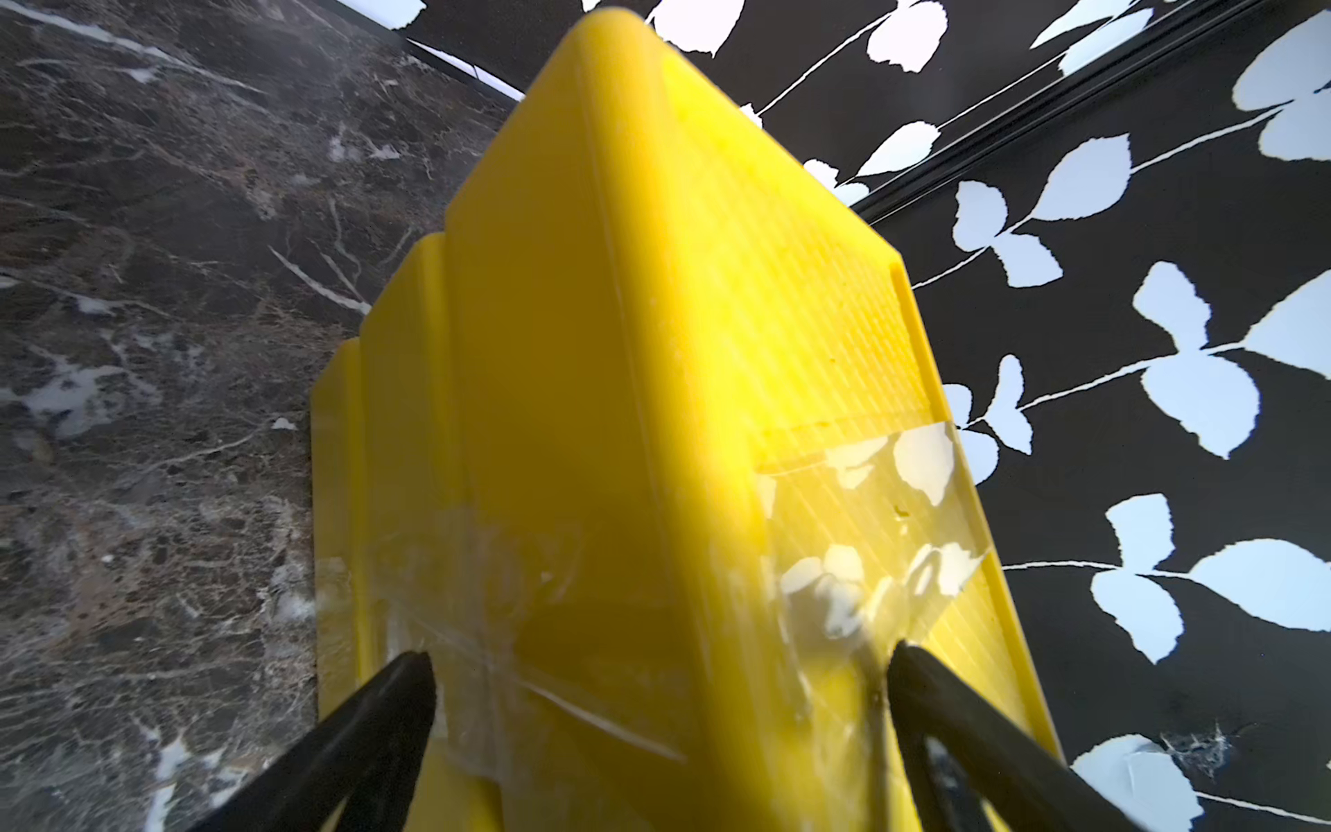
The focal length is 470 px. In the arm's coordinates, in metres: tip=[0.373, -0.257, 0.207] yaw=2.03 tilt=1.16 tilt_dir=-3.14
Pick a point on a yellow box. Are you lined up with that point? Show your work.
Yellow box: at (654, 507)
Spot straight below the gripper: (654, 667)
Offset right in the picture ≈ -0.029 m
Offset up in the picture ≈ 0.019 m
Picture right, in the arm's axes = (cos(yaw), sin(yaw)) = (cos(2.03), sin(2.03)) = (-0.443, 0.896)
Picture up, in the arm's axes = (-sin(yaw), cos(yaw)) = (-0.896, -0.443)
Move = offset right · picture right + offset up · picture up = -0.029 · (-0.443, 0.896) + 0.019 · (-0.896, -0.443) = (-0.004, -0.034) m
Goal = tip + move = (0.373, -0.257) + (-0.004, -0.034) = (0.369, -0.291) m
Length of the move = √((-0.004)² + (-0.034)²) = 0.034 m
Lined up (within 0.02 m)? 0.034 ≥ 0.02, so no
